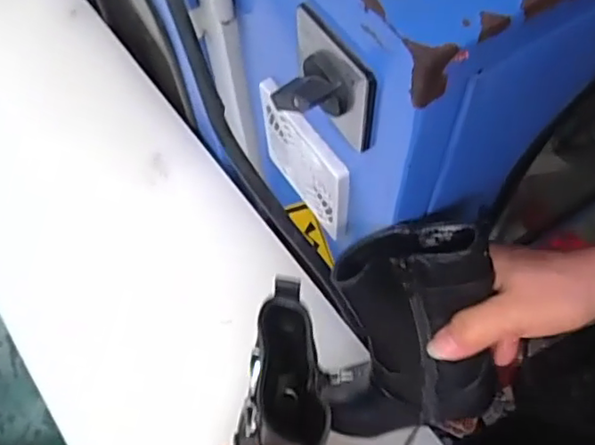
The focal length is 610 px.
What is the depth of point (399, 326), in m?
0.380
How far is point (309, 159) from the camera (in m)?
0.431
